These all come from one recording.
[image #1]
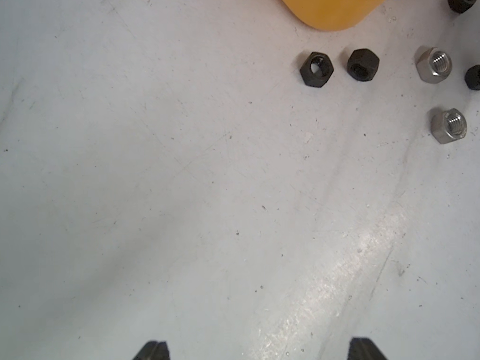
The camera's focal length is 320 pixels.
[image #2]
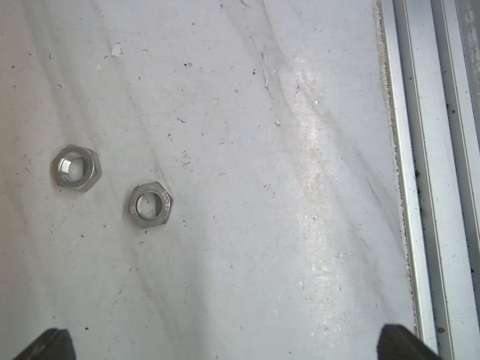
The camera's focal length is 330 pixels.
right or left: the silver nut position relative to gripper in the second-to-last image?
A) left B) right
B
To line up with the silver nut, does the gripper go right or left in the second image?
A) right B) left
B
